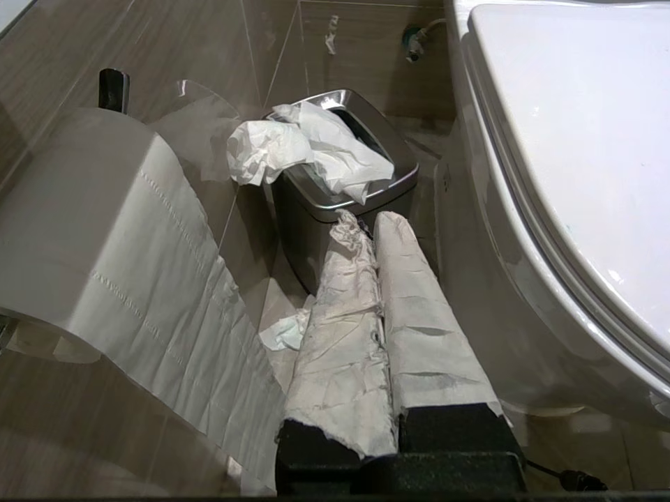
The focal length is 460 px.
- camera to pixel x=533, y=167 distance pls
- It's roughly 0.408 metres from the lens.
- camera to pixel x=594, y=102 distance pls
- It's roughly 0.451 metres from the lens.
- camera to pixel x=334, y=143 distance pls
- It's roughly 0.656 metres from the lens.
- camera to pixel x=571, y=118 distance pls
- It's roughly 0.440 metres from the lens.
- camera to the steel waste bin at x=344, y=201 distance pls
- It's roughly 0.585 metres from the lens.
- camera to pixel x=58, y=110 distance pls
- It's roughly 0.261 metres from the lens.
